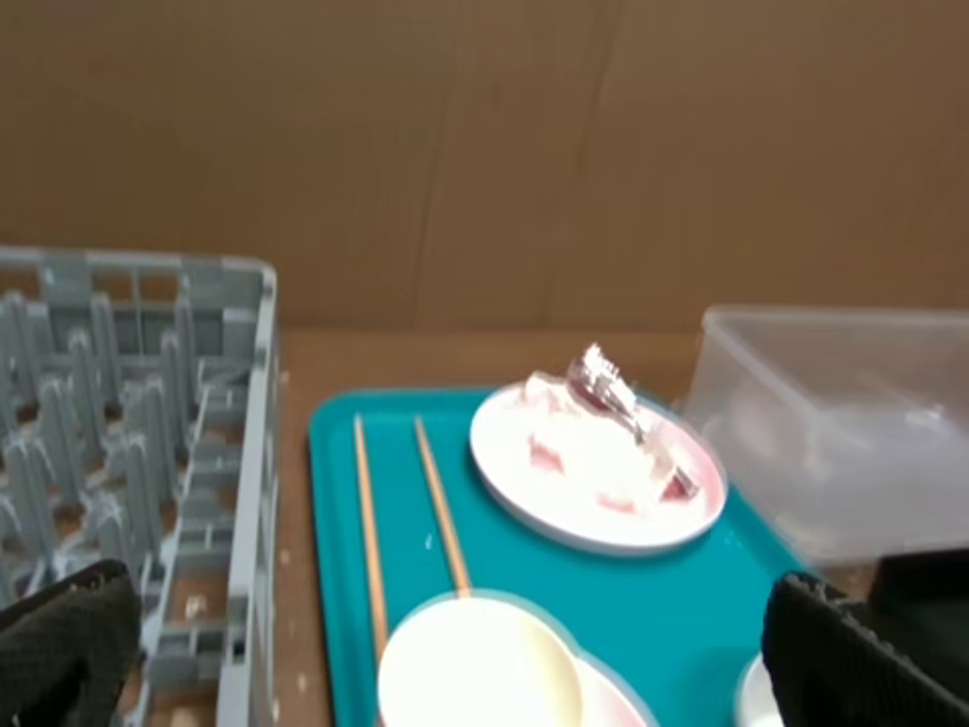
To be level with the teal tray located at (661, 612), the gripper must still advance 8.4 inches.
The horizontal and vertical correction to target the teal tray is 4.8 inches to the right and 9.0 inches down.
